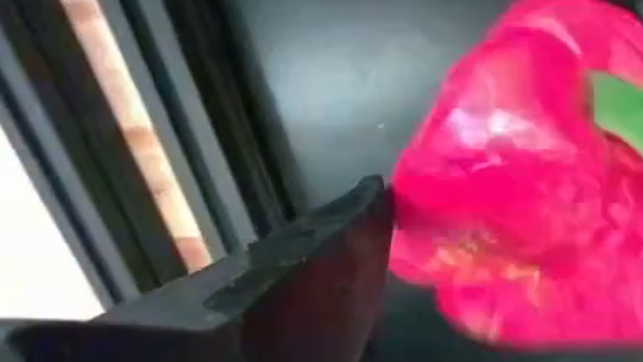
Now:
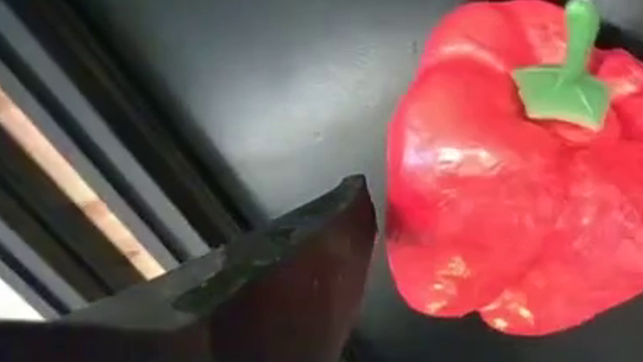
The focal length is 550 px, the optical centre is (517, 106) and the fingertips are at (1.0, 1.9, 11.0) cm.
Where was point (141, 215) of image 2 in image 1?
[187, 157]
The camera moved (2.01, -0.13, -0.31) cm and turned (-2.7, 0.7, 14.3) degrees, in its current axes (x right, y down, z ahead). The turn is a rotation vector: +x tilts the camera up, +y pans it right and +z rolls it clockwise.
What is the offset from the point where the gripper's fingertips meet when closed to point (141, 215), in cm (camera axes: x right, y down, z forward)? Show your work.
Same point in image 1: (187, 157)
Lens distortion: small
With the camera's turn undone = (187, 157) rotated by (2.7, -0.7, -14.3) degrees = (200, 212)
Parallax in x = 200 - 141 = 59 px
Pixels from centre = 200 - 517 = -317 px
Depth = (focal length · move right - pixels from centre · move ahead) / parallax = (550 · 2.01 - (-317) · (-0.31)) / 59 = (1105.5 - 98.27) / 59 = 1007.23 / 59 = 17.1 cm
Right of the camera ≈ -11.8 cm
Down from the camera ≈ 3.5 cm
Offset = (right, down, depth) - fingertips = (-11.8, 3.5, 17.1) - (1.0, 1.9, 11.0) = (-12.8, 1.6, 6.1) cm
Would the fingertips close on that exact spot? no
